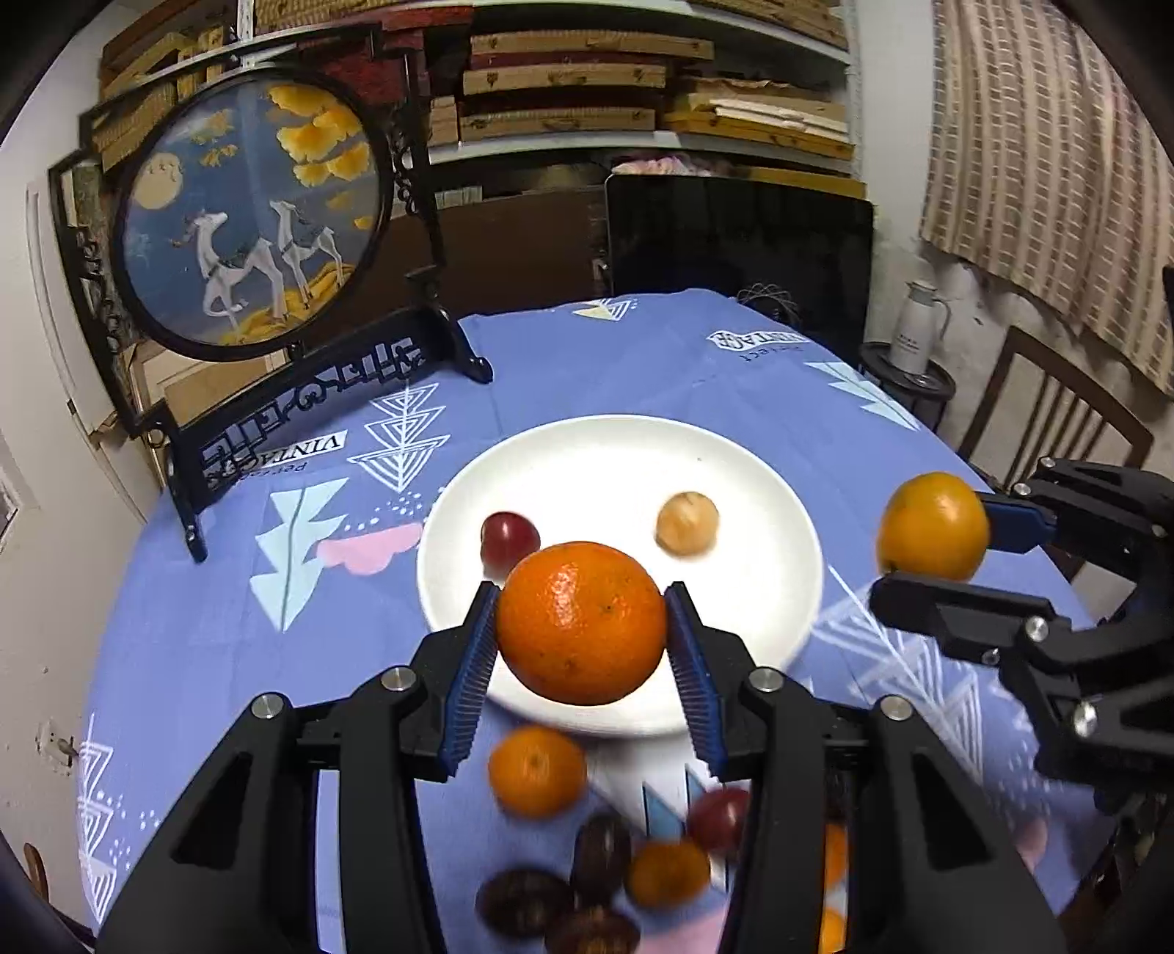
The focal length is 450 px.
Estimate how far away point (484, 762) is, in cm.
20.1
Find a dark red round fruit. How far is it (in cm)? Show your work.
Pixel: (507, 534)
Opposite edges: (482, 559), (528, 520)
Span in pixels = √((528 − 482)² + (559 − 520)²) = 60 px
Real span ≈ 3.7 cm
Depth = focal length × real span ÷ span in pixels = 450 × 3.7 ÷ 60 = 27.8 cm
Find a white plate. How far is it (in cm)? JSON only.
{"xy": [588, 478], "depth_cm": 35.5}
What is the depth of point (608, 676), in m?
0.097
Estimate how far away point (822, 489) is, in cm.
33.9
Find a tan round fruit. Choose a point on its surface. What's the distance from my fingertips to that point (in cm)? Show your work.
Where the fingertips would meet: pixel (579, 599), depth ≈ 13.1 cm
Tan round fruit: pixel (687, 521), depth ≈ 28.1 cm
Ahead = object depth − fingertip depth = 28.1 − 13.1 = 15.0 cm
Right of the fingertips ≈ 6.8 cm
Down from the fingertips ≈ -1.0 cm
Straight-line distance = √(ahead² + right² + down²) = √(15.0² + 6.8² + (-1.0)²) = 16.5 cm
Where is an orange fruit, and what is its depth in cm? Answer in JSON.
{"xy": [580, 610], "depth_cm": 9.9}
